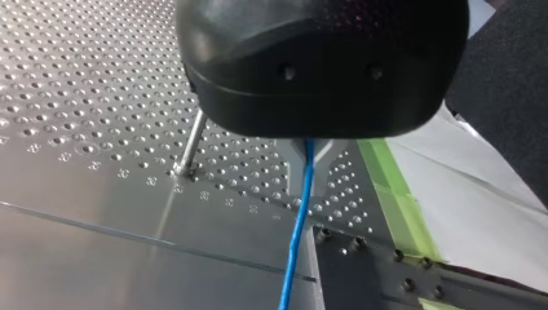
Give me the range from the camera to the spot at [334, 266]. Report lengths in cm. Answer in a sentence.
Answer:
The distance between the lens and the spot at [334, 266] is 29.2 centimetres.
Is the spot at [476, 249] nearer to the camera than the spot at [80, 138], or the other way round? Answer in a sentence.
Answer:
From the camera's viewpoint, the closer of the spot at [80, 138] and the spot at [476, 249] is the spot at [80, 138].
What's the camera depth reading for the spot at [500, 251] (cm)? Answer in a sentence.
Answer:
Judging by eye, the spot at [500, 251] is 42.4 centimetres from the camera.
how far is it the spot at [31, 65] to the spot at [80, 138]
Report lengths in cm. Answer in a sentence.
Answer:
A string stretched from the spot at [31, 65] to the spot at [80, 138] would measure 10.1 centimetres.
